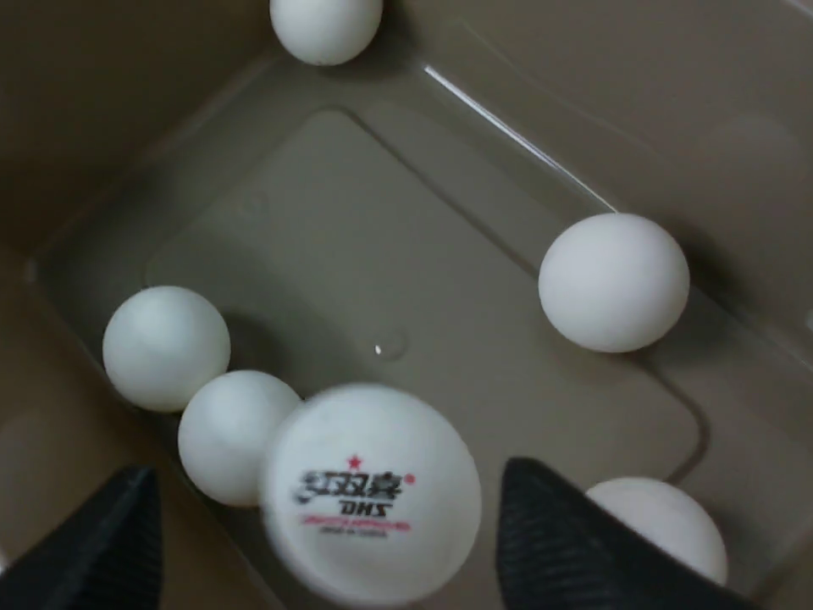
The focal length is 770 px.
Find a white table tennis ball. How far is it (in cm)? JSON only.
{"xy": [613, 285], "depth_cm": 21.2}
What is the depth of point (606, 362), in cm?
24.0
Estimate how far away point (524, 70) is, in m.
0.251
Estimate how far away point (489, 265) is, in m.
0.258
